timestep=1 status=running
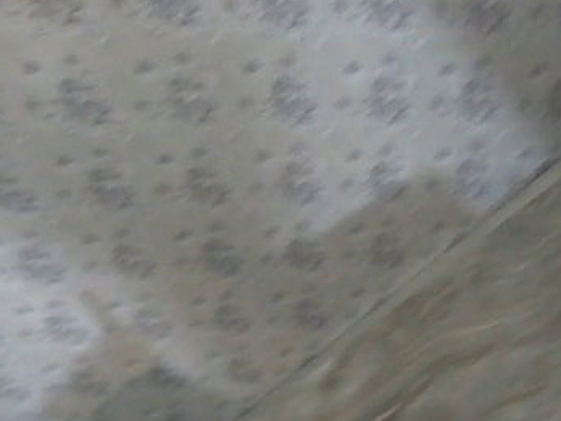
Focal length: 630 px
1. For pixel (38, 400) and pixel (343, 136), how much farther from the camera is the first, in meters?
0.163 m
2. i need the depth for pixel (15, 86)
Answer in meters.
0.534 m
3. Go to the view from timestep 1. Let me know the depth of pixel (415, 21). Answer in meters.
0.525 m
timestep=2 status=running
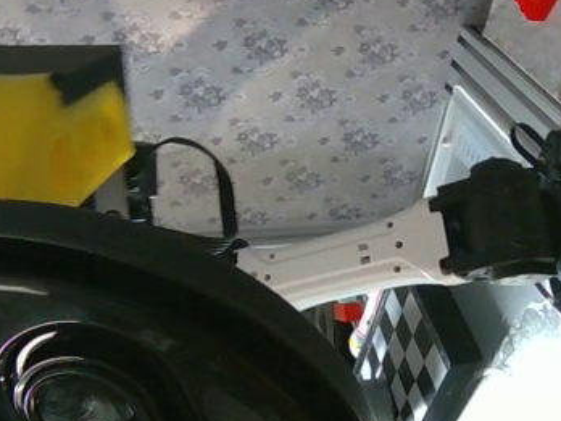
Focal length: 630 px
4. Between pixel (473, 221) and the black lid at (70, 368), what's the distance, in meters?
0.384 m
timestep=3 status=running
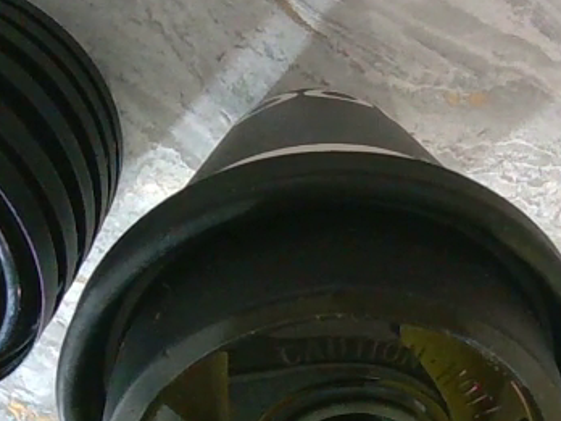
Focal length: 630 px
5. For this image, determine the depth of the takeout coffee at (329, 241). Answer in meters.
0.085 m
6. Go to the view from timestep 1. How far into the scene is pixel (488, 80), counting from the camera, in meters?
0.561 m
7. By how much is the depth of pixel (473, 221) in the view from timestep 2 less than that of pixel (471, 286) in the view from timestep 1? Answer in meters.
0.151 m
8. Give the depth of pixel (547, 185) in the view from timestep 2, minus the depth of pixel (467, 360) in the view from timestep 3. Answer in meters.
0.452 m
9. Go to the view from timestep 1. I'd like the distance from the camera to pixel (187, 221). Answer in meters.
0.623 m
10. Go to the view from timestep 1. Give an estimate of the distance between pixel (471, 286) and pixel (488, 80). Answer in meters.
0.194 m
